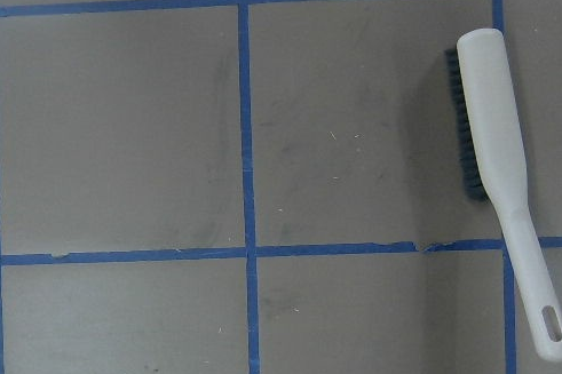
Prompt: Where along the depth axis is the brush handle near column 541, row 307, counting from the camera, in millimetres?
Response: 408 millimetres

